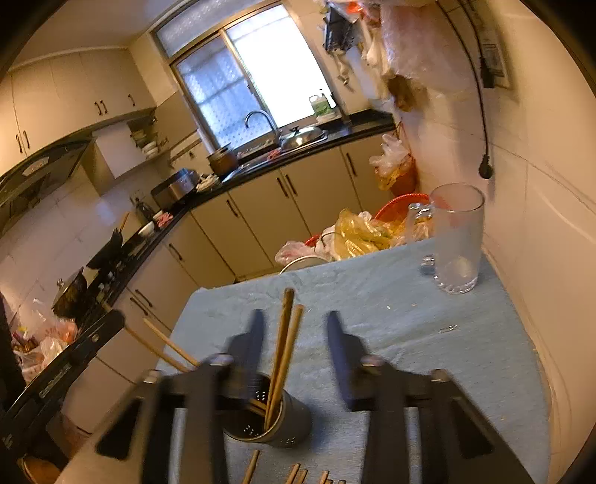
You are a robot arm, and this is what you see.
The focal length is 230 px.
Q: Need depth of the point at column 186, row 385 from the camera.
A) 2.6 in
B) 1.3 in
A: A)
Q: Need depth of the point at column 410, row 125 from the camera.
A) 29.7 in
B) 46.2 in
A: A)
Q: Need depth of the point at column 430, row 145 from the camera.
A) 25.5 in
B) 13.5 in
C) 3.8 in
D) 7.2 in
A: A)
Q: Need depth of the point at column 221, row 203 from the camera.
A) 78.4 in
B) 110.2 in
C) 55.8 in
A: C)
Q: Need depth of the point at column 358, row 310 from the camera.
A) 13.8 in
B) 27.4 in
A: A)
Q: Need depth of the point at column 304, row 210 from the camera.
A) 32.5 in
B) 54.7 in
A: B)
